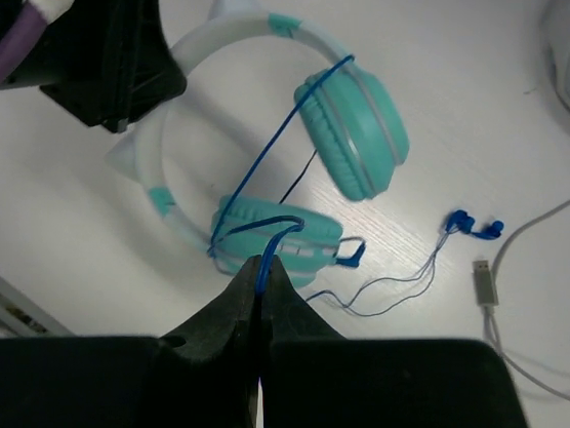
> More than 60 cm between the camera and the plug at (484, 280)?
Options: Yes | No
No
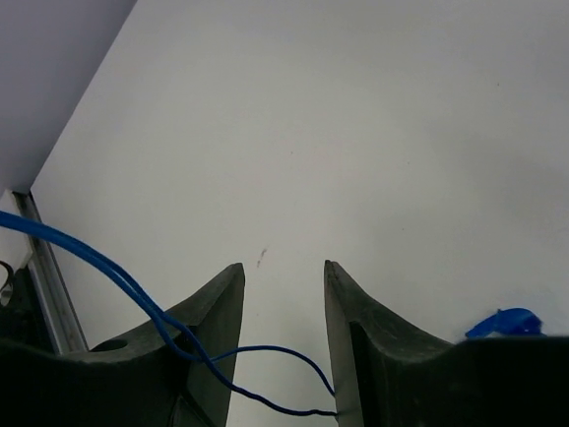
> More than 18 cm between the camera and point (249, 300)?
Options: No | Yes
Yes
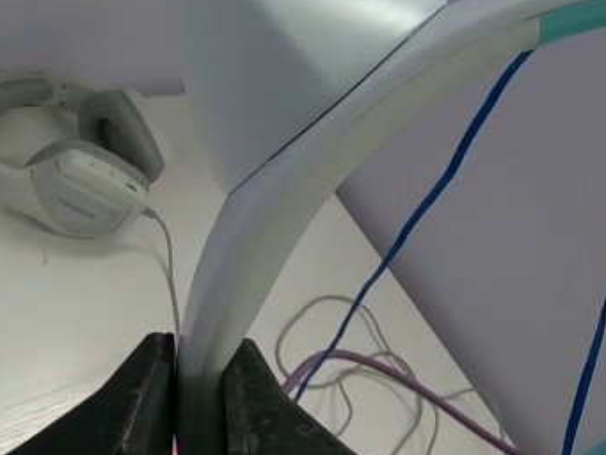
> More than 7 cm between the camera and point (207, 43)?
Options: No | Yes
Yes
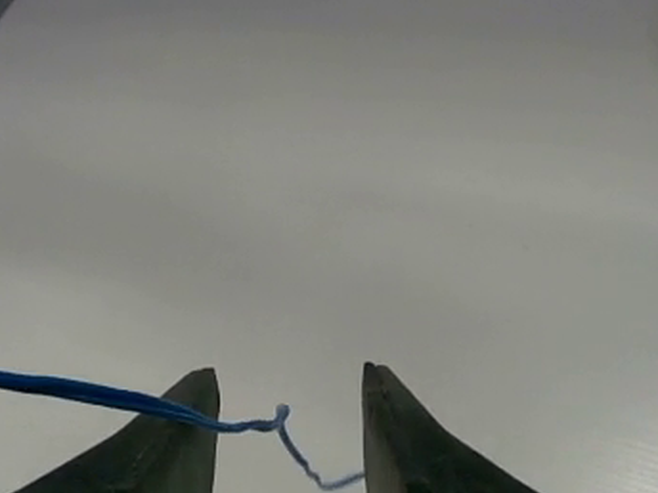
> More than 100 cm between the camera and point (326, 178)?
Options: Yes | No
No
